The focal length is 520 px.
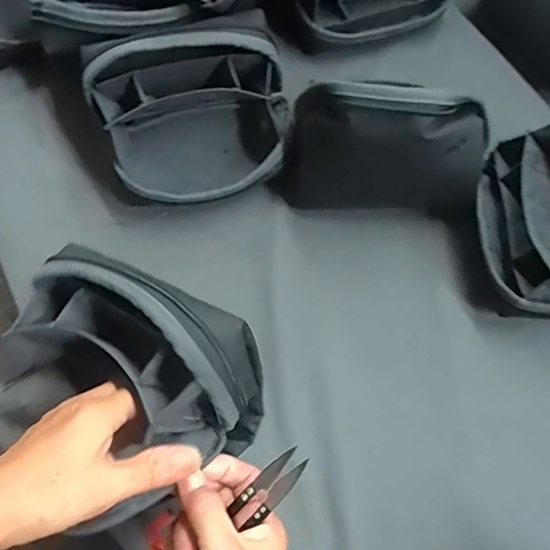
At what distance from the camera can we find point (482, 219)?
17.75 inches

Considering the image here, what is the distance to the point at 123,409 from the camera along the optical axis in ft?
0.970

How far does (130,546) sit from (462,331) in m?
0.327

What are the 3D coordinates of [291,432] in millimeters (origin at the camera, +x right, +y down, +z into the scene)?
(14, 141, 463)

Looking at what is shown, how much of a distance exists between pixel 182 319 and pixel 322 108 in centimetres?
21.1

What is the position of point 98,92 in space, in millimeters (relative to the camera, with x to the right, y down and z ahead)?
(-149, -155, 438)

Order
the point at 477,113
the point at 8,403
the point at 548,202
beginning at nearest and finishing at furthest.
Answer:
the point at 8,403, the point at 477,113, the point at 548,202

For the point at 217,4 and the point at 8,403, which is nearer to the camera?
the point at 8,403

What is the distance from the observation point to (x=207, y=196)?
455 mm

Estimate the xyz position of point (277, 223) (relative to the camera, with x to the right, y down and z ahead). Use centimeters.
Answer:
(0.2, -4.9, 49.6)

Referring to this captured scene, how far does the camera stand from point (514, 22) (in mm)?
561

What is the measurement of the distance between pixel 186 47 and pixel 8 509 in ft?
1.150

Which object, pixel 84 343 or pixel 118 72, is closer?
pixel 84 343

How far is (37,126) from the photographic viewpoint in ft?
1.727

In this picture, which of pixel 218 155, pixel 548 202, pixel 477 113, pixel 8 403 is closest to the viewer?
pixel 8 403

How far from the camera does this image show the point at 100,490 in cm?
25.9

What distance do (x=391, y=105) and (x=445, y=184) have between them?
9.9 centimetres

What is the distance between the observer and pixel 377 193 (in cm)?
46.1

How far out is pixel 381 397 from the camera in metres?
0.480

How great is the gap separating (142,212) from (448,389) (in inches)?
12.91

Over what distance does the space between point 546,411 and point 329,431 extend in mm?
197

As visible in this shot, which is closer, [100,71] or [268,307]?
[100,71]

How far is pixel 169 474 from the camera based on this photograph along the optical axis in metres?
0.274
